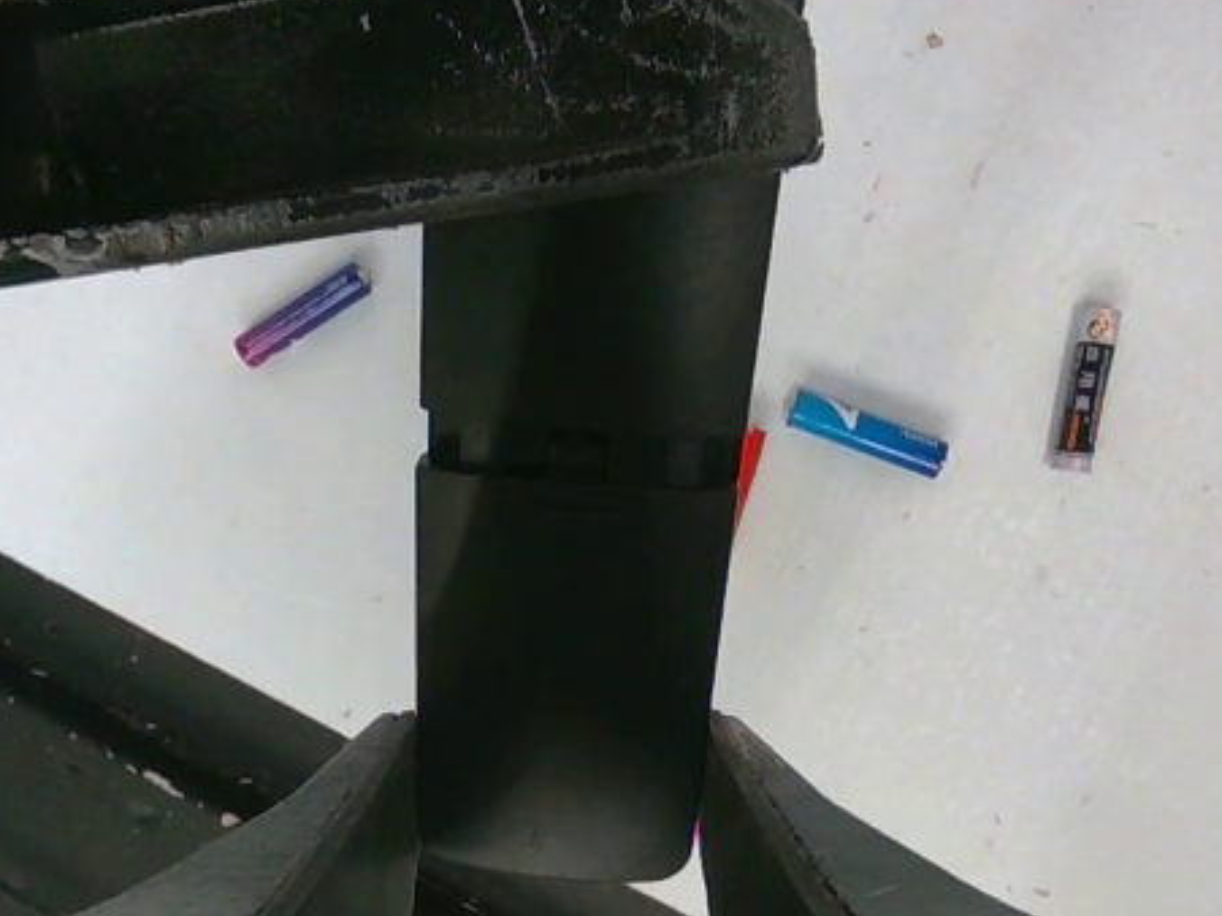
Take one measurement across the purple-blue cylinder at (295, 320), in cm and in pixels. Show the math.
Actual size ~ 4.4 cm
Endpoints: (240, 357), (365, 276)
Size in pixels = sqrt((365 - 240)**2 + (357 - 276)**2) = 149 px
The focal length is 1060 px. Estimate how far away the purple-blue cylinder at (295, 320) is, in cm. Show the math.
Depth = focal length * actual size / size in pixels = 1060 * 4.4 / 149 = 31.3 cm
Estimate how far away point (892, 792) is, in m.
0.303
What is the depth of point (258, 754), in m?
0.338
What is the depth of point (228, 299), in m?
0.317
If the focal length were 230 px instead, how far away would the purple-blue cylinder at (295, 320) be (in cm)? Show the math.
Depth = focal length * actual size / size in pixels = 230 * 4.4 / 149 = 6.8 cm
